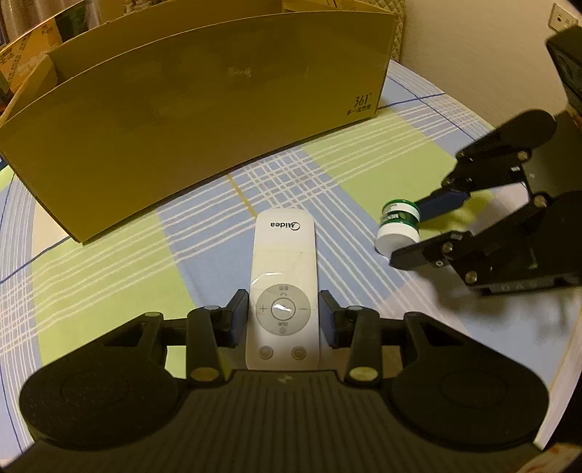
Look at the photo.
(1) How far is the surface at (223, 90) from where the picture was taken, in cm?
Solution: 16 centimeters
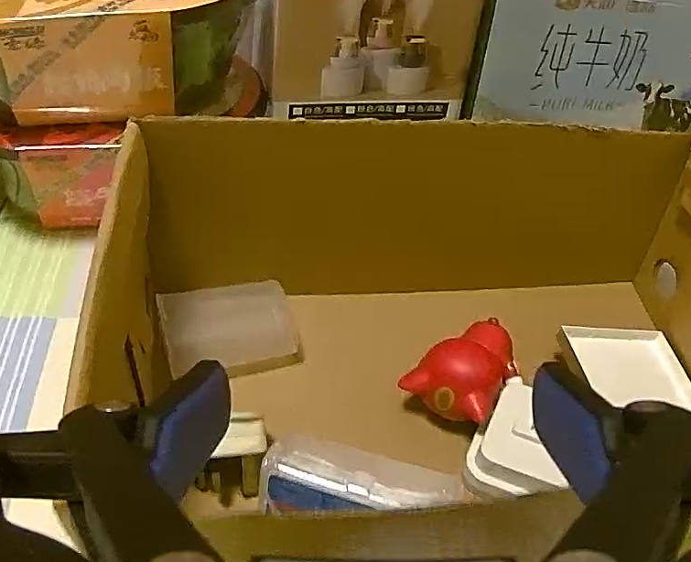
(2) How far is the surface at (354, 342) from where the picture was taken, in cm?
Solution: 40 centimeters
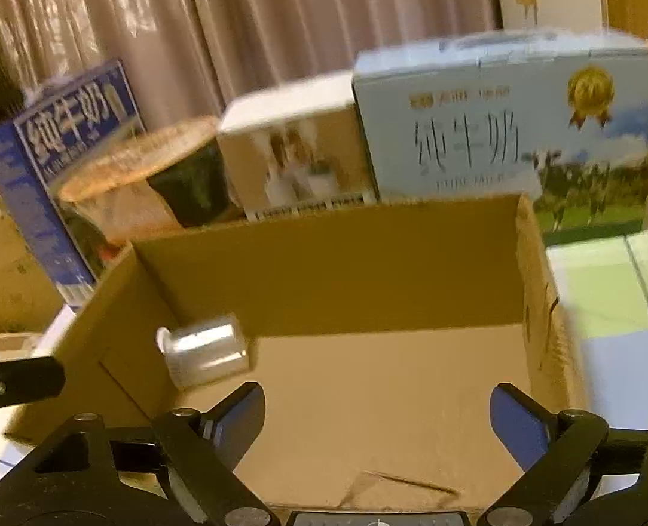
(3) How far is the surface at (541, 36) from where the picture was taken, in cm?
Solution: 34 centimeters
